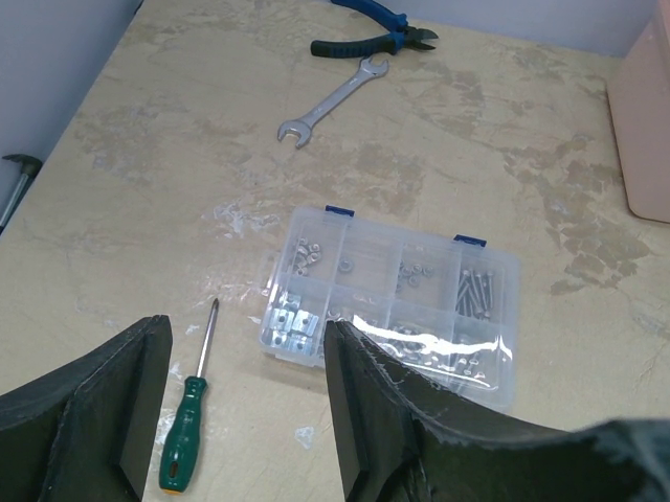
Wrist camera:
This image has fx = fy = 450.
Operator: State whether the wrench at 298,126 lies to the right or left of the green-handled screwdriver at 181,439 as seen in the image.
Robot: Right.
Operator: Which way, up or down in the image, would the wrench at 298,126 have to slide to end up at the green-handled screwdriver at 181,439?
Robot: Down.
